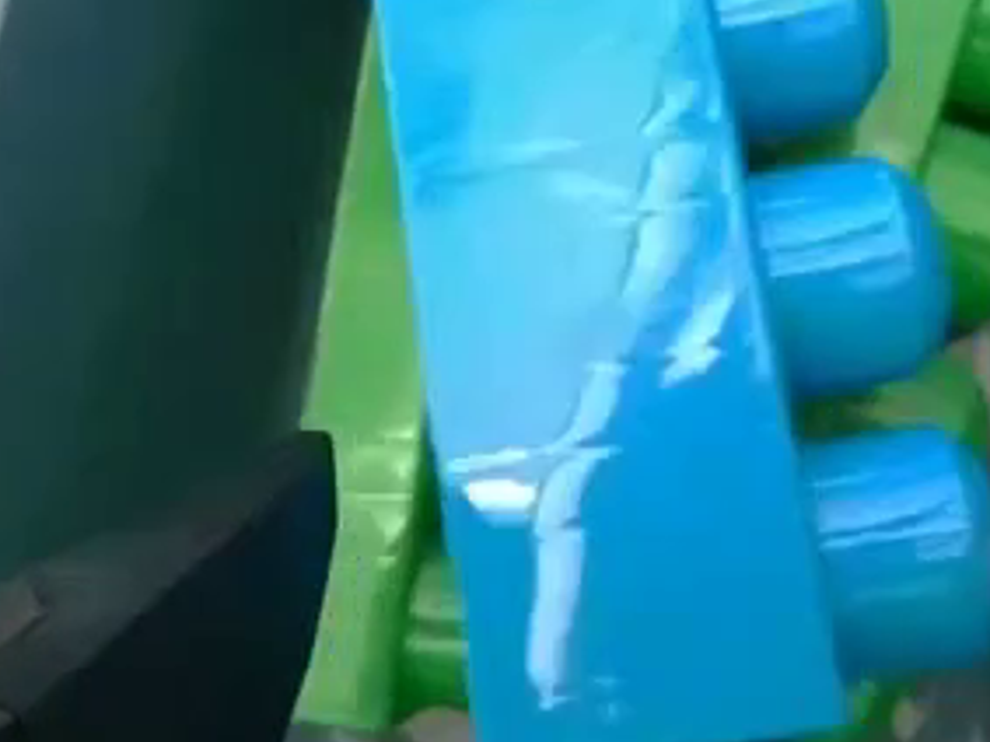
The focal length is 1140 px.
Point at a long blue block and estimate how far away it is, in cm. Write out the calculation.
Pixel: (694, 537)
Edge pixels: (410, 240), (744, 184)
Span in pixels = √((744 − 410)² + (240 − 184)²) = 339 px
Actual span ≈ 3.3 cm
Distance from the camera = focal length × actual span ÷ span in pixels = 1140 × 3.3 ÷ 339 = 11.1 cm
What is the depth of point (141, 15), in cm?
13.6
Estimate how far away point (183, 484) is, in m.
0.157
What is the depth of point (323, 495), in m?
0.102
